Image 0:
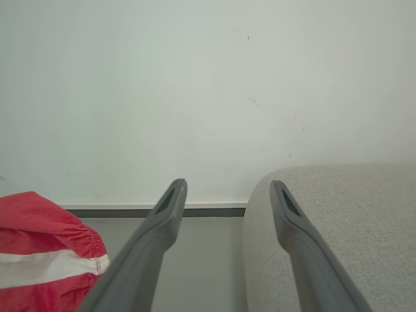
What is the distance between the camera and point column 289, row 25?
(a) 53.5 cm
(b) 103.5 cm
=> a
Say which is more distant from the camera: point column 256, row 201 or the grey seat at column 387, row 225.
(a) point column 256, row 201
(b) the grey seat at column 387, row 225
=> a
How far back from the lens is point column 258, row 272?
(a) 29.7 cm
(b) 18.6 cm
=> a
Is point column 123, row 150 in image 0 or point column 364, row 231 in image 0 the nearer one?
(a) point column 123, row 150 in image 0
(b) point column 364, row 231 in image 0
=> b
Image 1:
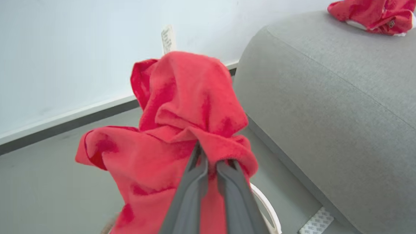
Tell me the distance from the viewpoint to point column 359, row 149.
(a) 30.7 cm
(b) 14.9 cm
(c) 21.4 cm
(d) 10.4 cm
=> a
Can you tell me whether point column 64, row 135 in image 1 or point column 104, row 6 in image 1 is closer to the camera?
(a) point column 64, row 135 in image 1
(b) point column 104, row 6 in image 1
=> b
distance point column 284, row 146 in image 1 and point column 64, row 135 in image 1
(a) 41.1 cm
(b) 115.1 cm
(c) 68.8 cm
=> c
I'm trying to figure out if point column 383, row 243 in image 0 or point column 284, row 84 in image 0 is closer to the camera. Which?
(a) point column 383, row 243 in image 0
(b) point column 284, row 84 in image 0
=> a
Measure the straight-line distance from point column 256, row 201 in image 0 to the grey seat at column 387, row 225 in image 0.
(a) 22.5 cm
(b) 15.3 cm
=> a
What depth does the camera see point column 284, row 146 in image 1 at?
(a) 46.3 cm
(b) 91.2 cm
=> a
